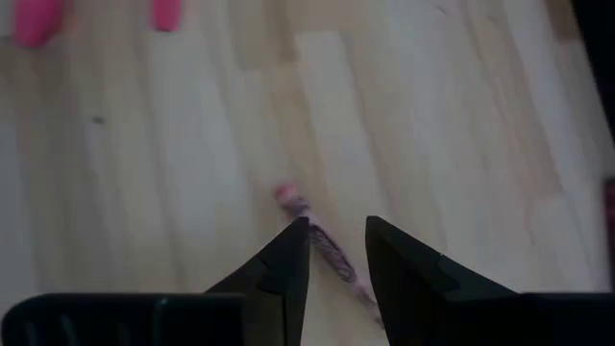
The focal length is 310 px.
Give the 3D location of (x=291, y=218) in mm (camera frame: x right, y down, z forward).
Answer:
(-8, 19, 135)

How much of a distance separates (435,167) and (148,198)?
0.13 metres

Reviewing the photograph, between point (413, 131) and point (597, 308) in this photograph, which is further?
point (413, 131)

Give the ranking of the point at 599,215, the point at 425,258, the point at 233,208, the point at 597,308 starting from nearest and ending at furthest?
the point at 597,308 → the point at 425,258 → the point at 233,208 → the point at 599,215

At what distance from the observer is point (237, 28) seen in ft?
0.46

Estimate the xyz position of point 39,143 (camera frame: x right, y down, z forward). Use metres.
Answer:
(-0.108, -0.012, 0.123)

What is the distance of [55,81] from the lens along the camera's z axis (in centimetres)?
12.6

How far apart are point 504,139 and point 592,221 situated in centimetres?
6.2

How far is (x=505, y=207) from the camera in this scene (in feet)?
0.49

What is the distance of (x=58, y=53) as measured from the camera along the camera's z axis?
127 millimetres

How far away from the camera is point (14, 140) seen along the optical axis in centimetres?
12.2

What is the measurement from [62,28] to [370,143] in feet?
0.46

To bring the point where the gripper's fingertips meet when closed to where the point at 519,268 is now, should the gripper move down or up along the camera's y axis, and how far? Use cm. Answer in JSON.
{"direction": "down", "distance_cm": 2.7}

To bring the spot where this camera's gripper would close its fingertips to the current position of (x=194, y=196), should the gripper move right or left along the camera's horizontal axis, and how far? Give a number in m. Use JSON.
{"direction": "left", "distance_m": 0.059}

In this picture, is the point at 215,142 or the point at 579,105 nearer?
the point at 215,142

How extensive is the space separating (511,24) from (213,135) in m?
0.16

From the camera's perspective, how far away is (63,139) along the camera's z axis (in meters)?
0.12

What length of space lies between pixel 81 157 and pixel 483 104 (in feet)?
0.60

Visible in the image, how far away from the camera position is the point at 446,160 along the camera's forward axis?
149 millimetres

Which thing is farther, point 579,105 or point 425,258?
point 579,105

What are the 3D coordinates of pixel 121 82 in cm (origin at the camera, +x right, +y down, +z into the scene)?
(-8.0, -3.9, 13.0)

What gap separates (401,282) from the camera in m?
0.07

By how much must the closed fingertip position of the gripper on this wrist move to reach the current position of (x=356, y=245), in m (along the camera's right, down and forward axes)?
(0.009, 0.013, 0.029)

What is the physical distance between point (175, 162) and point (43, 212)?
53 millimetres

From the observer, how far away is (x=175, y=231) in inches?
5.02

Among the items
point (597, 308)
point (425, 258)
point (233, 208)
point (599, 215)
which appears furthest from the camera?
point (599, 215)

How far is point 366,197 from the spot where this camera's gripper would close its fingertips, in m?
0.04
